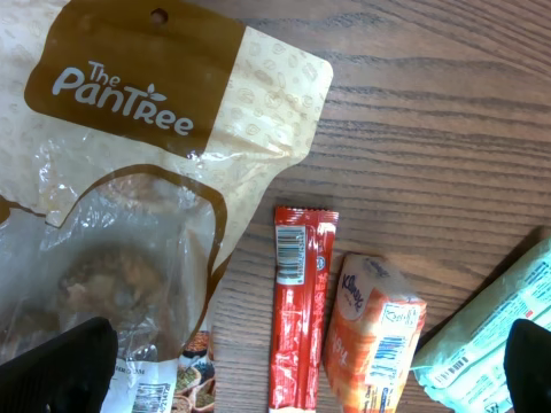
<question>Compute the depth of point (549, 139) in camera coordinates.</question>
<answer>It's about 213 millimetres away.</answer>
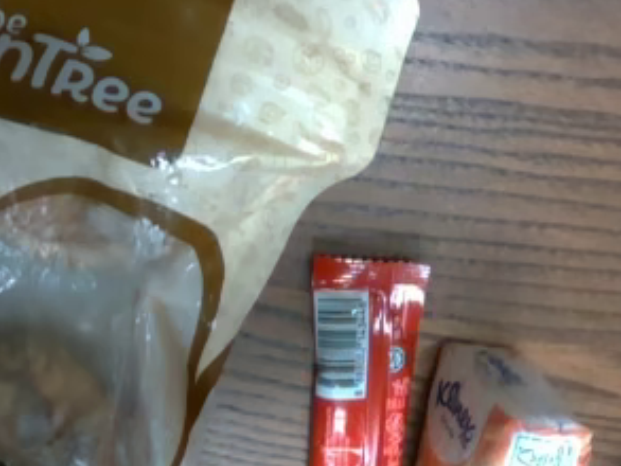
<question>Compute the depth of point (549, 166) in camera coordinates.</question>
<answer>It's about 204 millimetres away.</answer>
